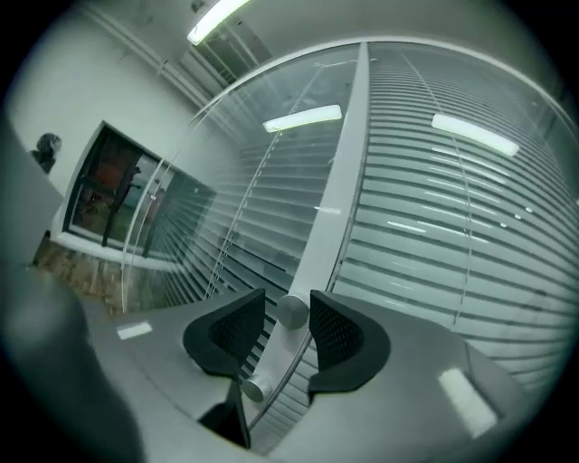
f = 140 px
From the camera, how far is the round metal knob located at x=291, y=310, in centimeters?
Around 11.2 centimeters
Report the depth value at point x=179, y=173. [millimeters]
Around 544 millimeters
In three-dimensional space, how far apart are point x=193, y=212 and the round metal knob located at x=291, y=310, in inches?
Around 14.4 inches
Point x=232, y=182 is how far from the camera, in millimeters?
Around 278 millimeters
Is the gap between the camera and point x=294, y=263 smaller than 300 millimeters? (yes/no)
Yes
